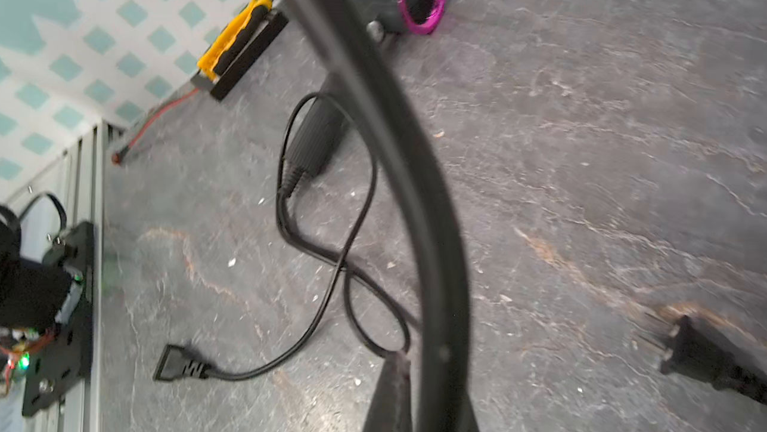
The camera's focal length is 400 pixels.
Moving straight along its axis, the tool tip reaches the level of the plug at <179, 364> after 0.156 m.
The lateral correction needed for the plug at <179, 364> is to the left.
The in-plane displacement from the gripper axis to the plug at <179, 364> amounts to 0.189 m to the left and 0.196 m down.
